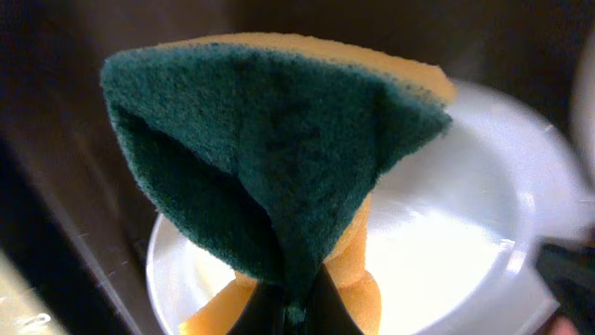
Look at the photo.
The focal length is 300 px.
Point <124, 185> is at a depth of 13.3 centimetres.
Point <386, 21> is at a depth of 11.4 centimetres.
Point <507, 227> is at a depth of 15.9 centimetres.
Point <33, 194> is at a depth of 13.2 centimetres.
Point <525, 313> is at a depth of 18.0 centimetres.
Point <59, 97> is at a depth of 11.6 centimetres.
